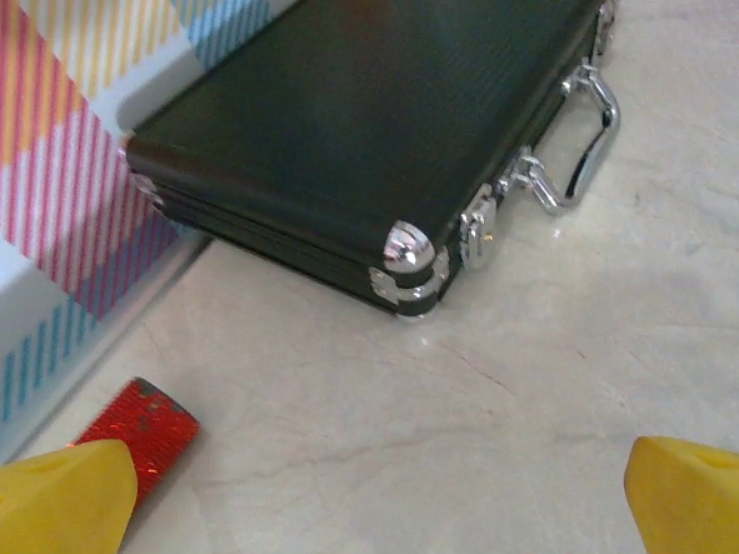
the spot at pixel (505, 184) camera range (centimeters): 25.4
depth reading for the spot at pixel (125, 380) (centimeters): 25.8
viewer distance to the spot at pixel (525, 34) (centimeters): 27.4
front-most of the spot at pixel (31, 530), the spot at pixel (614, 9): spot at pixel (31, 530)
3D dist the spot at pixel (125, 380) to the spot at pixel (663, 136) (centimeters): 34.7
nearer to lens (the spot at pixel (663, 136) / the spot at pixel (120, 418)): spot at pixel (120, 418)
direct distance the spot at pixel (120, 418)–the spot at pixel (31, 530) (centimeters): 14.7
